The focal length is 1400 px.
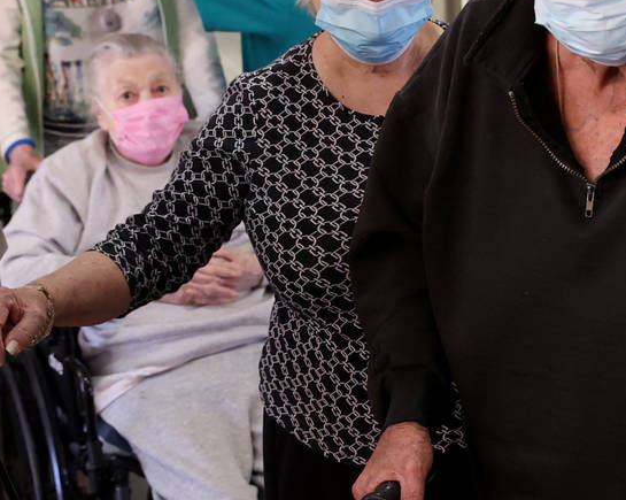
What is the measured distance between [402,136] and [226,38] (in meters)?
9.21

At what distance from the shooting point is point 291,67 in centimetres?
169

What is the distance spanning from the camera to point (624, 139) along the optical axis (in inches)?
47.8

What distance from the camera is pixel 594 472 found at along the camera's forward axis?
128 centimetres

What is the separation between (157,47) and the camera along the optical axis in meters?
2.68

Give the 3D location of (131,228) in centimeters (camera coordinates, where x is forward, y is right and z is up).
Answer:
(171, -22, 3)

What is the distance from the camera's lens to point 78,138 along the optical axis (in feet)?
10.6

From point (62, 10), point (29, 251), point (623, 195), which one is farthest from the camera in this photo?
point (62, 10)

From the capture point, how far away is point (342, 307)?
1.64 m

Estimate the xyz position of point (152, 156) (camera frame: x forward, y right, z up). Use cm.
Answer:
(264, -30, 18)

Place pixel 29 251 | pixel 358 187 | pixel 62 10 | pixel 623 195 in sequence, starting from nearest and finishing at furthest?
pixel 623 195, pixel 358 187, pixel 29 251, pixel 62 10

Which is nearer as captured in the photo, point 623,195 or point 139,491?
point 623,195

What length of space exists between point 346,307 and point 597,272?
0.47 meters

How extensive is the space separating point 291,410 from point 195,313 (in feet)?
2.66

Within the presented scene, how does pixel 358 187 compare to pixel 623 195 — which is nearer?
pixel 623 195

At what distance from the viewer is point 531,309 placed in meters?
1.27

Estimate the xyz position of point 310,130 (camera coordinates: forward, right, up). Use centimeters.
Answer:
(164, 0, 14)

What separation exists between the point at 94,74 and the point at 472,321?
152 centimetres

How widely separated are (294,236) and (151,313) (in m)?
0.95

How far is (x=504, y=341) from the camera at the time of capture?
130 centimetres

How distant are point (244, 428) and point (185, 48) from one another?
1.14 meters

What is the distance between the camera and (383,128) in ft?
4.69

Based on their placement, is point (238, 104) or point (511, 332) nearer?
point (511, 332)
